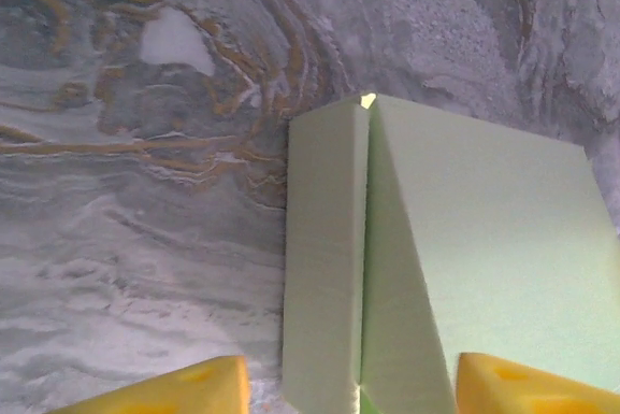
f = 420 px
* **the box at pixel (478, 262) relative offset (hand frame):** 1.6 inches right; 0.1 inches up; 1.7 inches forward.
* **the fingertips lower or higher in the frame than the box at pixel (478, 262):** Lower.
